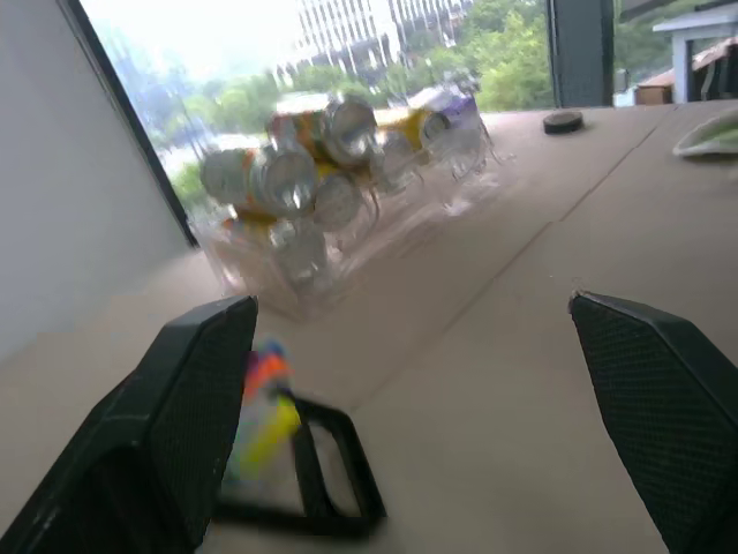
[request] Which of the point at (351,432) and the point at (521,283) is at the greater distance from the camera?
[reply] point at (521,283)
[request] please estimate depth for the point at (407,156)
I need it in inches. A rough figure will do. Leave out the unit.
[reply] 17
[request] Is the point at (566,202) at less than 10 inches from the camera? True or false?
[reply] false
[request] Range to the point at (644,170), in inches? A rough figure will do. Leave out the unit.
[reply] 18
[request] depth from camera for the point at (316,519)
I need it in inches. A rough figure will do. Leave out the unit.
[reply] 8
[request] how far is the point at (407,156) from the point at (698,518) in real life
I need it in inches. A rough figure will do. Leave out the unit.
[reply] 16
